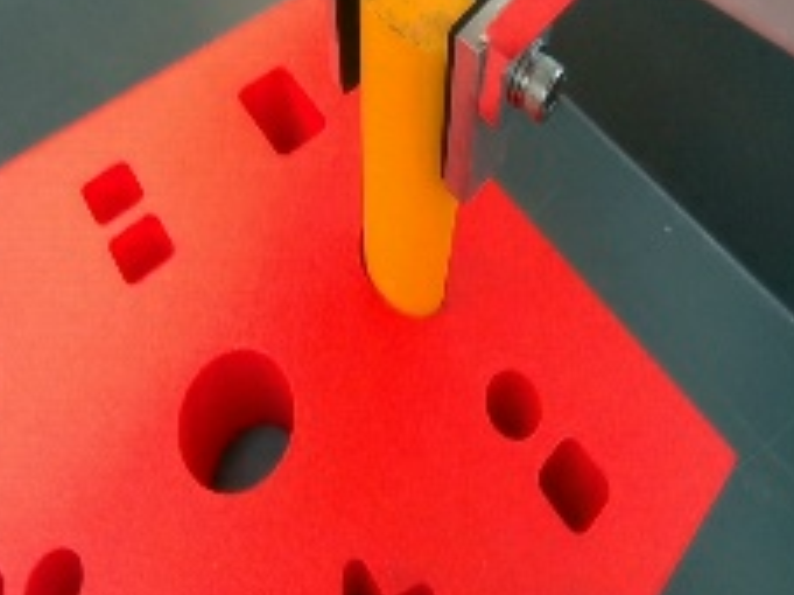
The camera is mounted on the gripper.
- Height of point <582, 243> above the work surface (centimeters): 0.0
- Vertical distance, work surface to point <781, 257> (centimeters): 1.5
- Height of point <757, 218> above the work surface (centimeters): 2.0
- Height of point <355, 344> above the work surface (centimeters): 4.9
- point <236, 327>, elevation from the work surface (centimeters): 4.9
